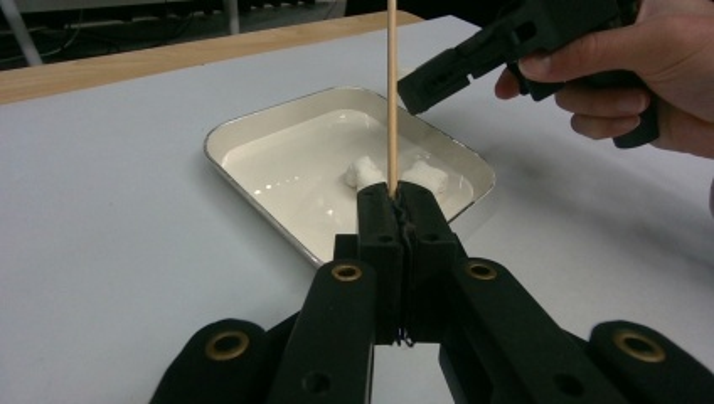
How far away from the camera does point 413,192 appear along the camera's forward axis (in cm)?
9.7

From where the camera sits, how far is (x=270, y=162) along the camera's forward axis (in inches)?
9.85

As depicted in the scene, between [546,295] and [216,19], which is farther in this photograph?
[216,19]

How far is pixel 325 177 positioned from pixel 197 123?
11.0 cm

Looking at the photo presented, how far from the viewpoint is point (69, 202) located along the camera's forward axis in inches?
8.01

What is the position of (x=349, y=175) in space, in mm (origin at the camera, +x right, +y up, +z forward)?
(-5, 18, 241)

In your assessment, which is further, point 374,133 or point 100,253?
point 374,133

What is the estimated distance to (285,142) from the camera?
0.27m

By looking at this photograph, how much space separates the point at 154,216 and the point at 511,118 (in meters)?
0.31

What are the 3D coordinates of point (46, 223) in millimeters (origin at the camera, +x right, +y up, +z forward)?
(-164, -11, 192)

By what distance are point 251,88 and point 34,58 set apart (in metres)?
1.46

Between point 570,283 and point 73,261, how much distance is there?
0.876ft

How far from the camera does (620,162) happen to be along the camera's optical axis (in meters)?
0.32

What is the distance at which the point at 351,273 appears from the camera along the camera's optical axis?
0.236 feet

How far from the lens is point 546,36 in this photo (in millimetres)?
175

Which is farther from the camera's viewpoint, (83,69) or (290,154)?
(83,69)

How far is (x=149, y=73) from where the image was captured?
35.4 centimetres

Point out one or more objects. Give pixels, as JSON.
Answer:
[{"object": "thin wooden skewer", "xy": [391, 93]}]
